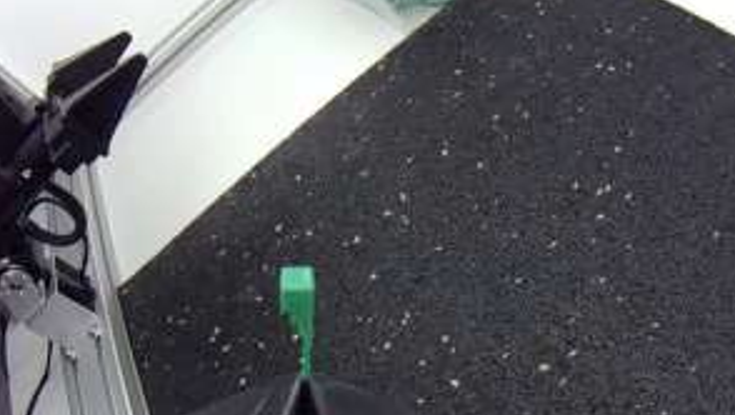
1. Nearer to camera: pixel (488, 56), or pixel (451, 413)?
pixel (451, 413)
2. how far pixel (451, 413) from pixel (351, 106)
31.6 centimetres
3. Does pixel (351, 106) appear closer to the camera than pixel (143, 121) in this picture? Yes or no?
yes
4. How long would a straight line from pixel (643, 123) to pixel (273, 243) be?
32.5 centimetres
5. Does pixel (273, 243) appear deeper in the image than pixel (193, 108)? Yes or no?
no
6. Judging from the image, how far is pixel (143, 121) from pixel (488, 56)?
51.3 centimetres
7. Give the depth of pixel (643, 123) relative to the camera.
38.8 centimetres
